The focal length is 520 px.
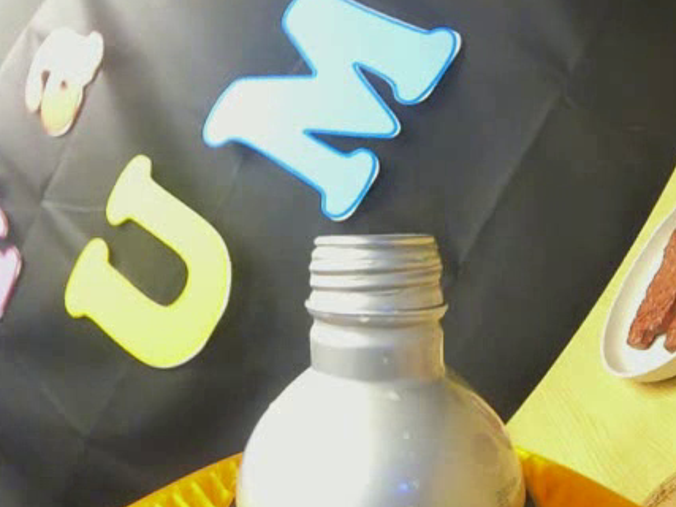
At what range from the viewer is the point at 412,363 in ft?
0.326

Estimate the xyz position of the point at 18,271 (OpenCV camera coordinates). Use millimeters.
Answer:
(-623, 43, 873)

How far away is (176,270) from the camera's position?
2.516 ft

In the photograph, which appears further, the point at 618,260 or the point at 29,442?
the point at 29,442

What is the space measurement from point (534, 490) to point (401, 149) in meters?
0.615

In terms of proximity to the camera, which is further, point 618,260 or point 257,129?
point 257,129

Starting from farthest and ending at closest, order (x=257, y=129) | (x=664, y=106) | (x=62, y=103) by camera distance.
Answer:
1. (x=62, y=103)
2. (x=257, y=129)
3. (x=664, y=106)

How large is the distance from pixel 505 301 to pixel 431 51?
0.407 m

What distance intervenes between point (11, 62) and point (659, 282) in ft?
4.068

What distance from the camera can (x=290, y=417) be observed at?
102 mm

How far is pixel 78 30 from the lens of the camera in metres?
0.858

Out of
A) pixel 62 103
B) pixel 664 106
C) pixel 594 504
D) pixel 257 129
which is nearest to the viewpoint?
pixel 594 504

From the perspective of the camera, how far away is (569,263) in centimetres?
61.6

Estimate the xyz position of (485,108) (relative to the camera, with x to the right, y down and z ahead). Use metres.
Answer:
(0.194, -0.222, 0.647)

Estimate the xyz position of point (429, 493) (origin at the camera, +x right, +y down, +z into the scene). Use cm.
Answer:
(1.6, 5.1, 8.6)

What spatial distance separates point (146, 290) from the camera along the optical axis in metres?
0.781

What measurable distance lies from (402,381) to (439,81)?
25.67 inches

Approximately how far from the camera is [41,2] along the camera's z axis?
913mm

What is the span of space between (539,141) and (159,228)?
573 millimetres

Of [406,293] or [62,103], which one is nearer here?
[406,293]

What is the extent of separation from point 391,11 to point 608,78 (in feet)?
1.089

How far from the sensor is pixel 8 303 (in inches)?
34.67

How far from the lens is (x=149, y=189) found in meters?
0.782
